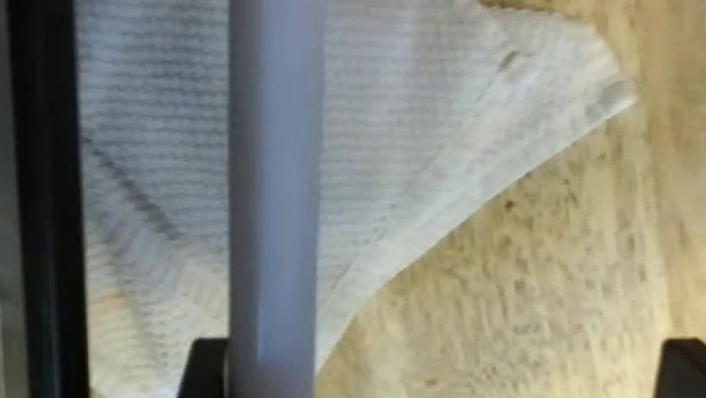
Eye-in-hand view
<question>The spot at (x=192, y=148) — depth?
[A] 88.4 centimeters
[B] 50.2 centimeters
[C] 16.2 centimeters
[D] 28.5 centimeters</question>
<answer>D</answer>
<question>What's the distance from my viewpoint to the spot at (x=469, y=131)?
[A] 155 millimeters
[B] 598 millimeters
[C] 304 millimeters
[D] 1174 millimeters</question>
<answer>C</answer>
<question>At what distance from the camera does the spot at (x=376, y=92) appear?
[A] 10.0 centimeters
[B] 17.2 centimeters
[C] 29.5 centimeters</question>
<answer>C</answer>
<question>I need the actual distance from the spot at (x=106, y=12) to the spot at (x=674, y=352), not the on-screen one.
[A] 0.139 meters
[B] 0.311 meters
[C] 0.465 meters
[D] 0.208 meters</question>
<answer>D</answer>
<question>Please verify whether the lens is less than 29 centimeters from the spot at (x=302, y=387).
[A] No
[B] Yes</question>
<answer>B</answer>
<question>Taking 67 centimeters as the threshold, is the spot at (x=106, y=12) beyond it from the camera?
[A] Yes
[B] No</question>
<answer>B</answer>
